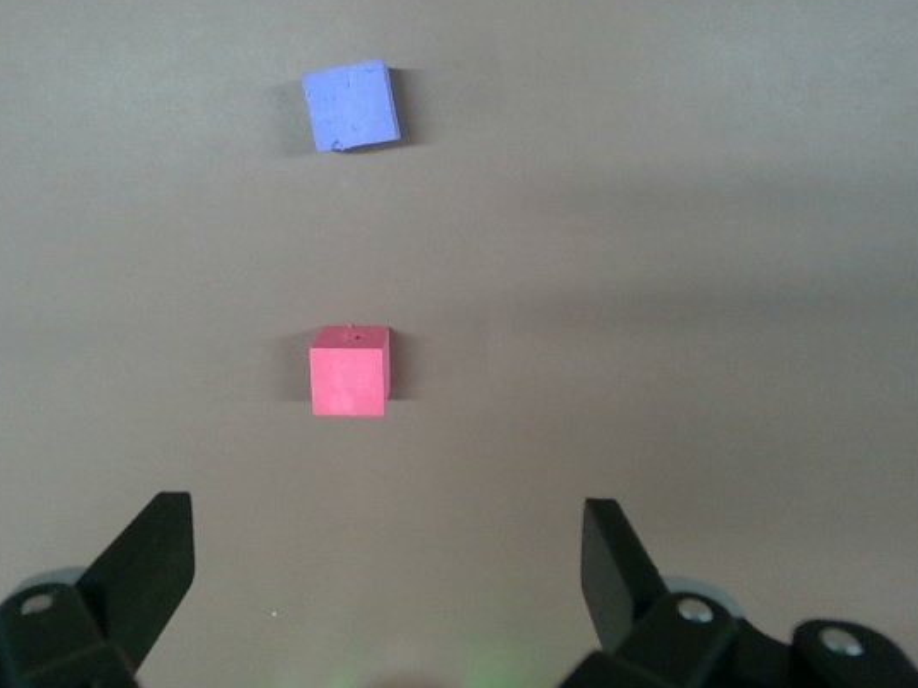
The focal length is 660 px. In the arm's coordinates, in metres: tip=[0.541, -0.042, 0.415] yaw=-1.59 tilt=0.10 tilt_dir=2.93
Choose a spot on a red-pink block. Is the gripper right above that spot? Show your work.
Red-pink block: pixel (350, 355)
Going straight down, the gripper lands at: (427, 265)
Offset right in the picture ~ -0.063 m
Offset up in the picture ~ -0.064 m
Picture right, in the arm's axes = (cos(yaw), sin(yaw)) = (cos(-1.59), sin(-1.59)) = (-0.019, -1.000)
Picture up, in the arm's axes = (-sin(yaw), cos(yaw)) = (1.000, -0.019)
Move = offset right * picture right + offset up * picture up = -0.063 * (-0.019, -1.000) + (-0.064) * (1.000, -0.019) = (-0.063, 0.064) m
Target = tip + move = (0.541, -0.042) + (-0.063, 0.064) = (0.478, 0.022) m
Length of the move = sqrt((-0.063)**2 + 0.064**2) = 0.090 m
Lined up (within 0.02 m)? 0.090 >= 0.02, so no
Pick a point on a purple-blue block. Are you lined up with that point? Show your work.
Purple-blue block: pixel (350, 98)
Going straight down, the gripper lands at: (427, 265)
Offset right in the picture ~ -0.054 m
Offset up in the picture ~ 0.137 m
Picture right, in the arm's axes = (cos(yaw), sin(yaw)) = (cos(-1.59), sin(-1.59)) = (-0.019, -1.000)
Picture up, in the arm's axes = (-sin(yaw), cos(yaw)) = (1.000, -0.019)
Move = offset right * picture right + offset up * picture up = -0.054 * (-0.019, -1.000) + 0.137 * (1.000, -0.019) = (0.138, 0.051) m
Target = tip + move = (0.541, -0.042) + (0.138, 0.051) = (0.679, 0.009) m
Length of the move = sqrt(0.138**2 + 0.051**2) = 0.147 m
Lined up (within 0.02 m)? 0.147 >= 0.02, so no
